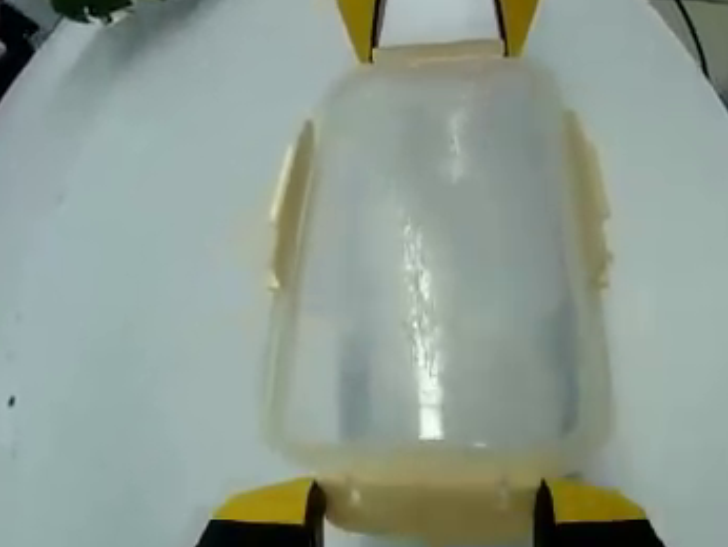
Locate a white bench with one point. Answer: 106,310
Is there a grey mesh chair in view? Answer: no
